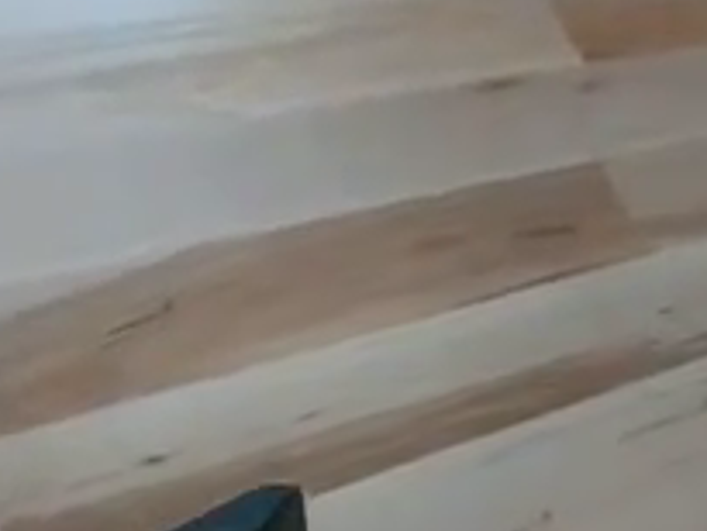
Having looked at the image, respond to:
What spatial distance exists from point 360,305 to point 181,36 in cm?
11.5

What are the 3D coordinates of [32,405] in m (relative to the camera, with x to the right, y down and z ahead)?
(-0.083, 0.039, 0.328)

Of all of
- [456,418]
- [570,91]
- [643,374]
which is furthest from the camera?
[570,91]

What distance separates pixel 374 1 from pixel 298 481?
0.641 ft

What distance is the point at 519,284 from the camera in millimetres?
384

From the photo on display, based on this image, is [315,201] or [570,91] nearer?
[315,201]

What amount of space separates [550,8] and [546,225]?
0.109 meters

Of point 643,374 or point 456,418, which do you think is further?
point 643,374

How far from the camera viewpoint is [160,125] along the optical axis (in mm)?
386

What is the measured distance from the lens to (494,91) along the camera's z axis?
1.406 feet

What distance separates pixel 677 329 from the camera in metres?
0.388

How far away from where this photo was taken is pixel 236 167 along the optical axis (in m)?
0.384

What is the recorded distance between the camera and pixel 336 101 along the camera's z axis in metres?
0.408

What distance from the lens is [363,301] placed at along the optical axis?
1.204ft

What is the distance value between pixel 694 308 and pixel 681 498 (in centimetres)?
7.7

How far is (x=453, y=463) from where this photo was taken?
1.124 ft

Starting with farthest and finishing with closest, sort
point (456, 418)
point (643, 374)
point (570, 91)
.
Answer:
point (570, 91) → point (643, 374) → point (456, 418)

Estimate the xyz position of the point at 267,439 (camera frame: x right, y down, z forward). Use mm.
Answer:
(-23, 51, 335)

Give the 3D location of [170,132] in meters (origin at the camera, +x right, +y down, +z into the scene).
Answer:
(-0.055, -0.042, 0.385)

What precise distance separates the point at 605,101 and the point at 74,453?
23.9 centimetres

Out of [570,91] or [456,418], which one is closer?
[456,418]

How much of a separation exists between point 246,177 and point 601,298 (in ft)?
0.412

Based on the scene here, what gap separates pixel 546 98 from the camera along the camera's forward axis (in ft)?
1.424
